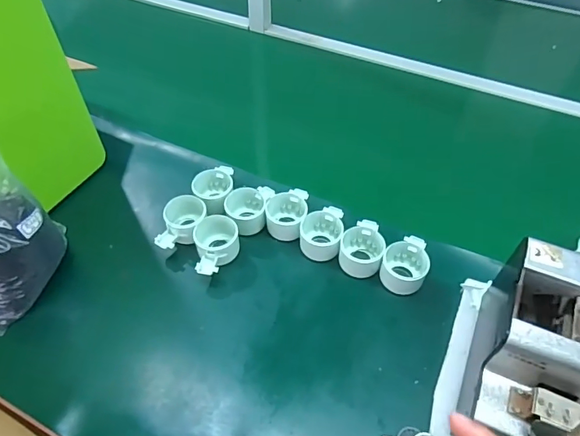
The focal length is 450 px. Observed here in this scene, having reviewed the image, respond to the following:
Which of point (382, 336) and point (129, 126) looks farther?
point (129, 126)

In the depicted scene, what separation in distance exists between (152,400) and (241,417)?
10.5 centimetres

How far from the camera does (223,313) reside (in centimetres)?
57.2

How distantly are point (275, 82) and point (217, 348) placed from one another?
77.2cm

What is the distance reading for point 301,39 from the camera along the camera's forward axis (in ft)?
3.513

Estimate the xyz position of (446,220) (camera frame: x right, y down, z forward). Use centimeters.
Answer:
(39.8, 0.5, 113.2)

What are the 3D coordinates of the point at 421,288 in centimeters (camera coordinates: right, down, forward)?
(17.2, 9.3, 58.4)

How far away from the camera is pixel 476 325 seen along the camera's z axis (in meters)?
0.547

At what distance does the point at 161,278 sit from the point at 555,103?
0.866m

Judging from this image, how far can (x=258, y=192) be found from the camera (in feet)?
2.175

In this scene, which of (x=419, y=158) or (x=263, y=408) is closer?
(x=263, y=408)

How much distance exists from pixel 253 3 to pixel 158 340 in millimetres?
784

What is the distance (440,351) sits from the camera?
1.758ft

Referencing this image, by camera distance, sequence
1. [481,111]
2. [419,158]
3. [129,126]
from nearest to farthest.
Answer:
[129,126]
[481,111]
[419,158]

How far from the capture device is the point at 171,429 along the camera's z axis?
19.19 inches

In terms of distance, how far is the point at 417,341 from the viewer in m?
0.545

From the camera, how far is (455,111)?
1.047 metres

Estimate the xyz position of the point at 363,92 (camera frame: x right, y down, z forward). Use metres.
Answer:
(0.184, -0.314, 1.117)

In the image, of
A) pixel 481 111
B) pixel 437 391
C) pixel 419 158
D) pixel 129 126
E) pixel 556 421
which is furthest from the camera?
pixel 419 158

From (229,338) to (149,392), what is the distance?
0.107m

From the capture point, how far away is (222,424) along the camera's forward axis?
491 millimetres

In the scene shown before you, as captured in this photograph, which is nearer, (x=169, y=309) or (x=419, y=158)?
(x=169, y=309)

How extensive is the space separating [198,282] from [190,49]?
1.992ft
